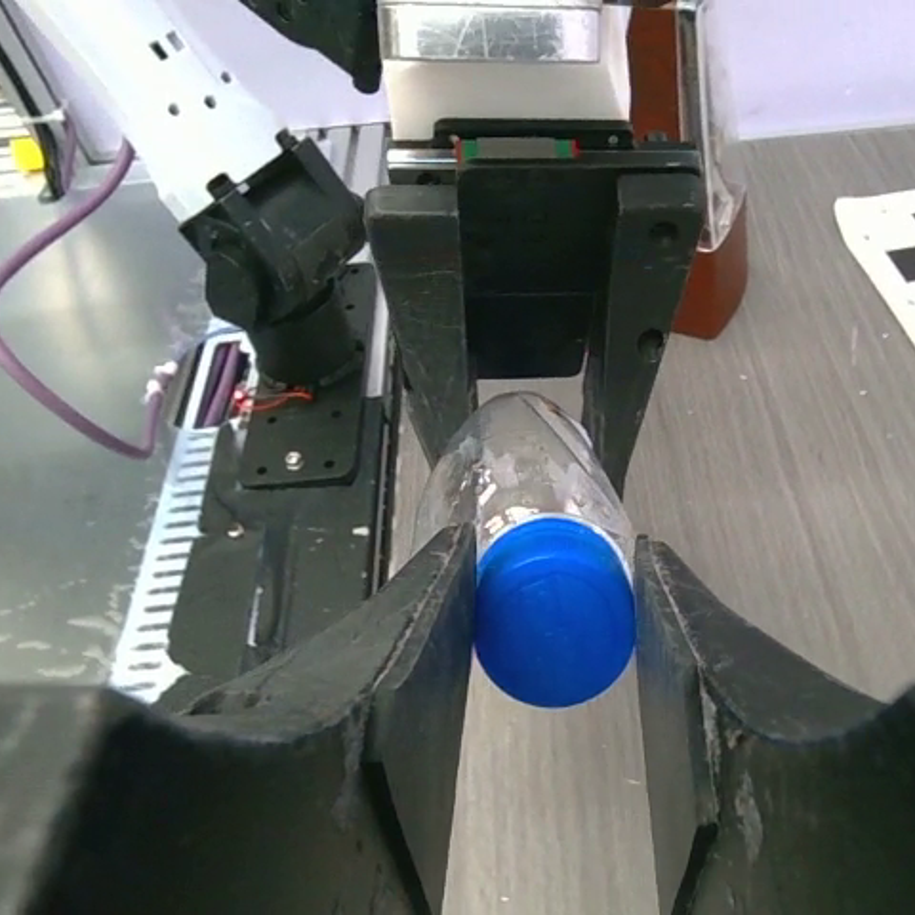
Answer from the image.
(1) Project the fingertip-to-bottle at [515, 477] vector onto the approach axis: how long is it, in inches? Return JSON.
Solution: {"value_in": 1.1}
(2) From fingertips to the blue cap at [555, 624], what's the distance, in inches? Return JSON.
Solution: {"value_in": 0.5}
